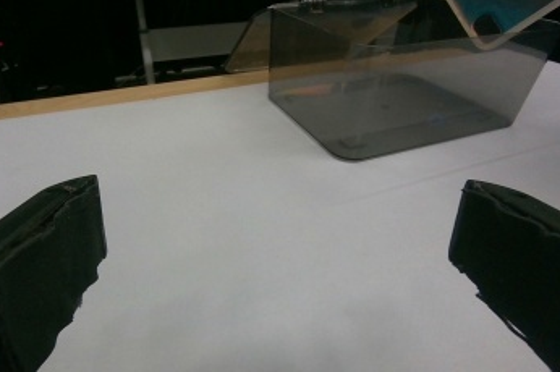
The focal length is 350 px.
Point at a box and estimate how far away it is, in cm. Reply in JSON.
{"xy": [390, 84], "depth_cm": 26.8}
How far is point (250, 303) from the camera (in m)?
0.19
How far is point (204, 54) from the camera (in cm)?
177.1
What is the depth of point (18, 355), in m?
0.06
